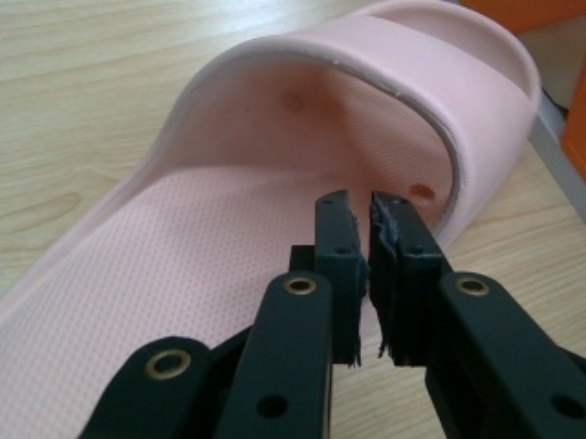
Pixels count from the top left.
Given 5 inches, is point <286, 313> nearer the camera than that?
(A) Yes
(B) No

(A)

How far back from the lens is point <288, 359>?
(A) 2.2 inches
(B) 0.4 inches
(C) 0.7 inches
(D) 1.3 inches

(A)

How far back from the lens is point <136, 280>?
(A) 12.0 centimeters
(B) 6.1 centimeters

(A)

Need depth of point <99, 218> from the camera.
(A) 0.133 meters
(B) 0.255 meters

(A)

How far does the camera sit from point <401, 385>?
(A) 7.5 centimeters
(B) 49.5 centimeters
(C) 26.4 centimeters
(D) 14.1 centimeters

(D)

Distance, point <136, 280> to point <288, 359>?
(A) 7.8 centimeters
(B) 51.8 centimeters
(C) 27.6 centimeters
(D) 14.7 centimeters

(A)

